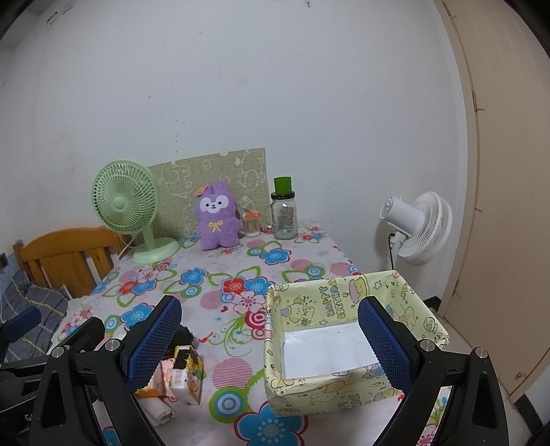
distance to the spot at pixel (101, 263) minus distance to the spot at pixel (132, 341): 65.5 centimetres.
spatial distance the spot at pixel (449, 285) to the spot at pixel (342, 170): 100.0 centimetres.
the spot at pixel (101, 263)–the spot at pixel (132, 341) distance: 95.3 centimetres.
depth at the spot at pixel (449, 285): 99.0 centimetres.
